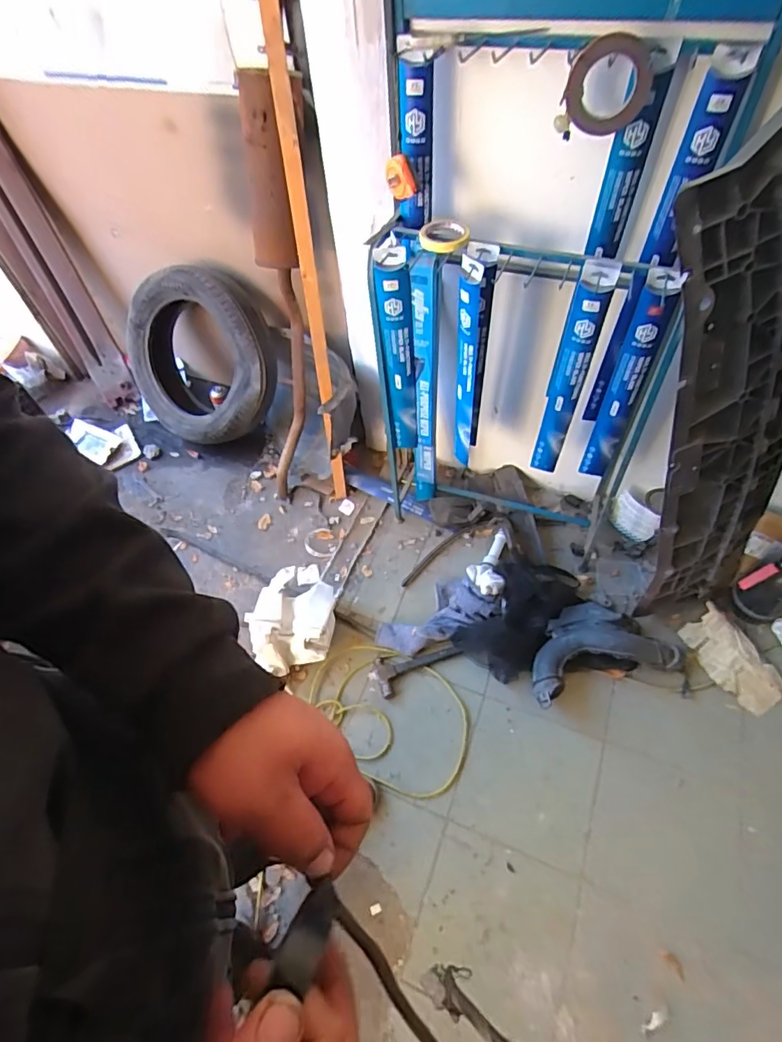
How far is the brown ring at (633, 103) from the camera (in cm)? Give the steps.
Endpoints: (607, 34), (607, 136)
Real size ~ 16.6 cm
Size in the image = 136 - 34 = 102 px
Focal length ~ 520 px
Depth = focal length * real size / size in the image = 520 * 16.6 / 102 = 84.6 cm
